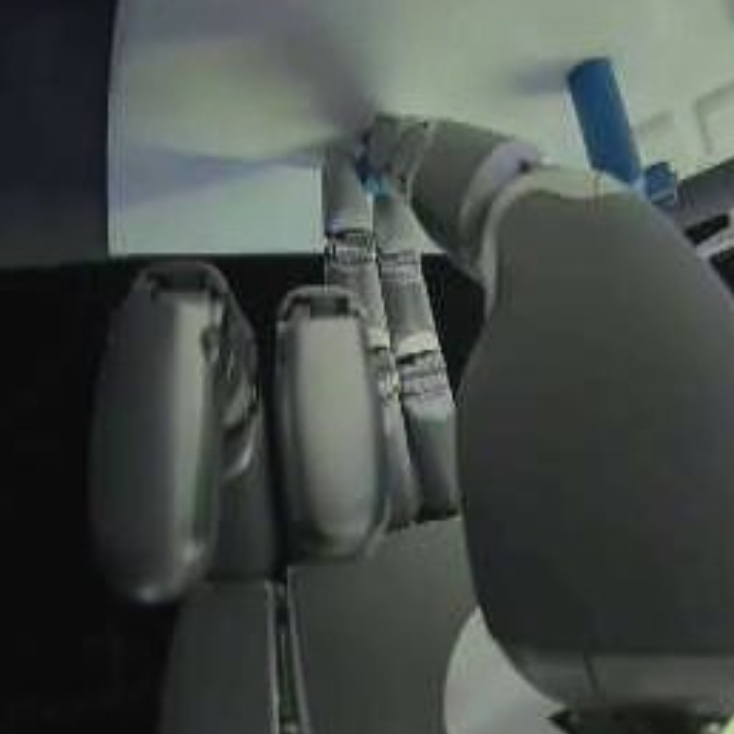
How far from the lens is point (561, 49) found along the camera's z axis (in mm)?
95

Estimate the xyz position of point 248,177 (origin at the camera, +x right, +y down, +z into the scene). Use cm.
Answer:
(-4.7, -5.5, 13.8)

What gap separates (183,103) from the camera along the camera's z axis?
0.303 feet

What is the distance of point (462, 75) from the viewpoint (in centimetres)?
10.4

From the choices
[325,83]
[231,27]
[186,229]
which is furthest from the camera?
[186,229]

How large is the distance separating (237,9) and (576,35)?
0.101 meters

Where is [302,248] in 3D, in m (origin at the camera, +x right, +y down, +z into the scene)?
(-0.040, -0.055, 0.227)

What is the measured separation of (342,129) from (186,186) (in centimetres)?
6.3

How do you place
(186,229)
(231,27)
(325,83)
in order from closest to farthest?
1. (231,27)
2. (325,83)
3. (186,229)

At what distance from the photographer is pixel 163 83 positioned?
0.084m

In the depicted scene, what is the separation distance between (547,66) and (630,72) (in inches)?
1.67

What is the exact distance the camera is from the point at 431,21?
8.3 cm

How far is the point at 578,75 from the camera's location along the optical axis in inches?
3.59

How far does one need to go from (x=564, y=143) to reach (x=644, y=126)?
50 millimetres

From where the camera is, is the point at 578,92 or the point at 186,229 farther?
the point at 186,229

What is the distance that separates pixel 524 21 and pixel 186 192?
0.129 m

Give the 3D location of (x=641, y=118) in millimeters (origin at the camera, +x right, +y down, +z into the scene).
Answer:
(132, -99, 137)

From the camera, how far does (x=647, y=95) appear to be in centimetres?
11.9

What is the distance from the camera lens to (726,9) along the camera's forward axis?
66mm

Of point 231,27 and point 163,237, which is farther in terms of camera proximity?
point 163,237

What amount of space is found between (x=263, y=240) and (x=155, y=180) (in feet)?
0.260

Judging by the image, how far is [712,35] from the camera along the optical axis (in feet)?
0.259
